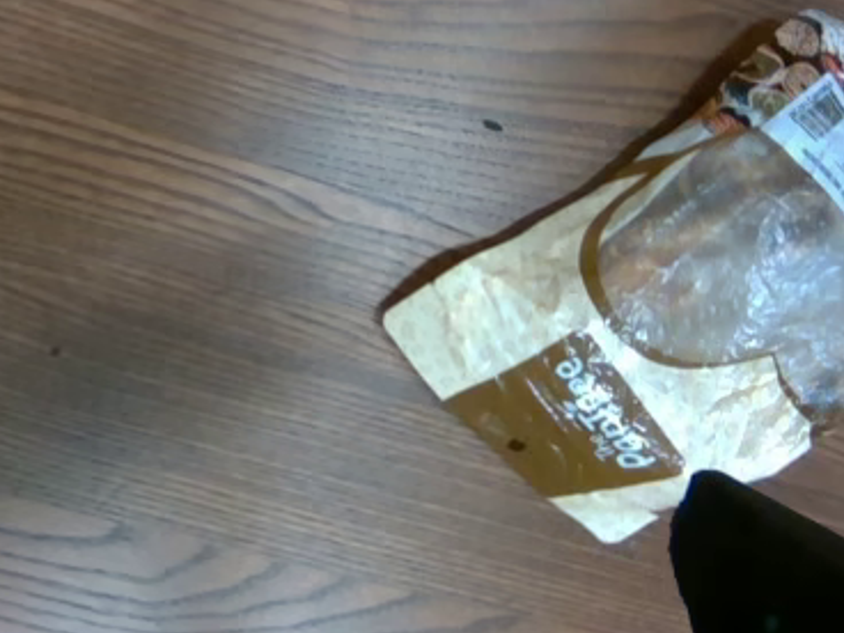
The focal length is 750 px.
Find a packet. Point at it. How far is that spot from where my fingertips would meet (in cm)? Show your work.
Where the fingertips would meet: pixel (308, 504), depth ≈ 9.5 cm
Packet: pixel (661, 338), depth ≈ 27.9 cm
Ahead = object depth - fingertip depth = 27.9 - 9.5 = 18.4 cm
Right of the fingertips ≈ 13.1 cm
Down from the fingertips ≈ 0.3 cm
Distance = sqrt(ahead^2 + right^2 + down^2) = sqrt(18.4^2 + 13.1^2 + 0.3^2) = 22.6 cm
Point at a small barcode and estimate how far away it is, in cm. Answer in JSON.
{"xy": [819, 113], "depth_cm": 28.8}
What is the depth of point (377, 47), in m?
0.31
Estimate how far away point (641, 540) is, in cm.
33.7
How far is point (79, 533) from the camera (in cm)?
31.4
